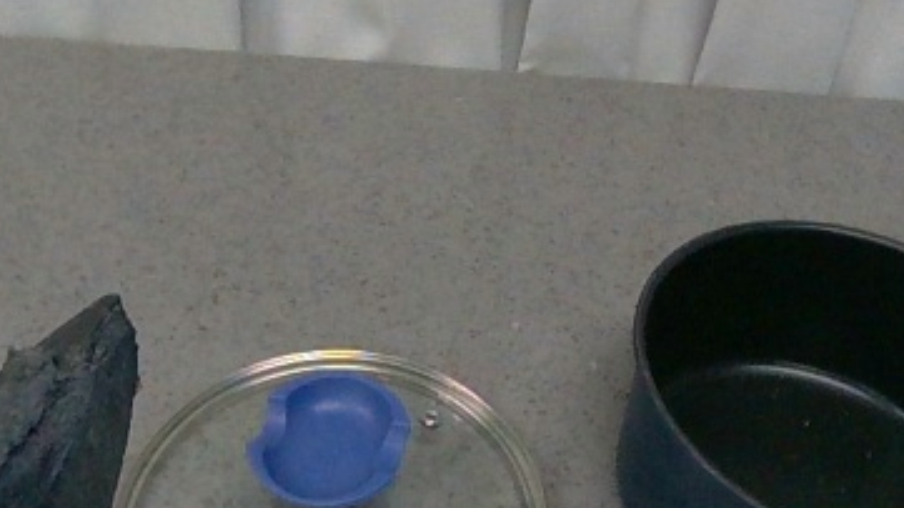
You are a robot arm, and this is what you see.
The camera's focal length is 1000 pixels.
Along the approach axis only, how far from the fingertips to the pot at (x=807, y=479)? Approx. 218 mm.
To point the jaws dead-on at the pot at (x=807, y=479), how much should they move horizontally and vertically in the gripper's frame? Right: 142 mm, down: 266 mm.
